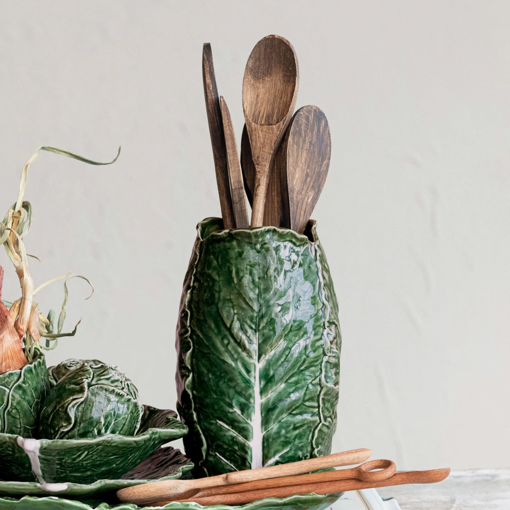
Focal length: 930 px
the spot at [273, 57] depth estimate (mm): 922
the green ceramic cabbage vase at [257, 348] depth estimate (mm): 865
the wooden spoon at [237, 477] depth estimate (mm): 831
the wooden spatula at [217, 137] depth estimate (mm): 926
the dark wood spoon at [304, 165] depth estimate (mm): 917
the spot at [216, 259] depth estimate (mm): 881
